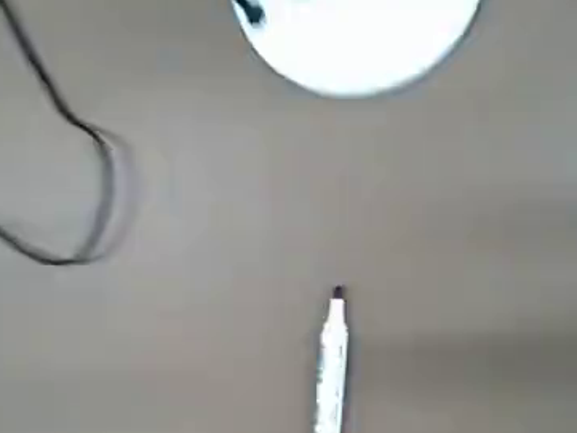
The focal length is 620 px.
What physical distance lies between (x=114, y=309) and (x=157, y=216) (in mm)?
65

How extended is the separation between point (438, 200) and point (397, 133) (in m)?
0.044

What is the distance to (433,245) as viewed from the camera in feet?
1.171

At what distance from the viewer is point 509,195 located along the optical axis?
1.153 ft

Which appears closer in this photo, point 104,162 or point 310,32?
point 310,32

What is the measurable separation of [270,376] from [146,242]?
0.113m

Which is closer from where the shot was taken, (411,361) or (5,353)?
(411,361)

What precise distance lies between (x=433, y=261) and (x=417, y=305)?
0.027 meters

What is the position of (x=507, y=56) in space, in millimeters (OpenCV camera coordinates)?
(118, -86, 351)

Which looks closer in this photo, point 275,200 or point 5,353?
point 275,200

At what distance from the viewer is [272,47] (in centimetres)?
36.1

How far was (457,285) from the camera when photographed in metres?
0.355

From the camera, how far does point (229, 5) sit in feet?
1.221

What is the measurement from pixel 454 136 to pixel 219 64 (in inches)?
5.54

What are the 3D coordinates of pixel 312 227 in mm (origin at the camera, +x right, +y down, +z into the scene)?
(14, 7, 366)

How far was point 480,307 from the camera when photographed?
1.160ft

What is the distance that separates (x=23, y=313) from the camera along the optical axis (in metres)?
0.392

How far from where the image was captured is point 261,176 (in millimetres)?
370

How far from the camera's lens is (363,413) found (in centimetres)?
36.2

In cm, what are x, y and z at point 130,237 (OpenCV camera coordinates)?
(-9.8, 1.3, 38.2)

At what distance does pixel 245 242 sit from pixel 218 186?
0.122ft
